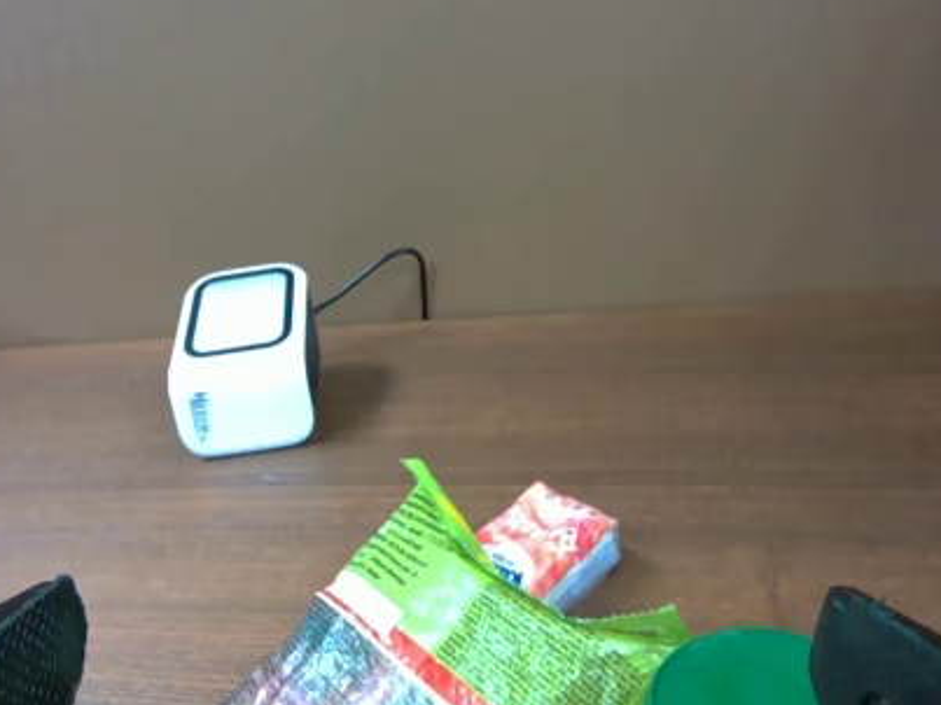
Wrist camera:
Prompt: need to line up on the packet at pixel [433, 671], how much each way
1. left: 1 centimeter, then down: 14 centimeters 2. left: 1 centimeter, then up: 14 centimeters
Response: 1

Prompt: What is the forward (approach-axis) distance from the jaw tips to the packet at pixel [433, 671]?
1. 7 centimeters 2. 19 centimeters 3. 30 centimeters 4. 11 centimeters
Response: 4

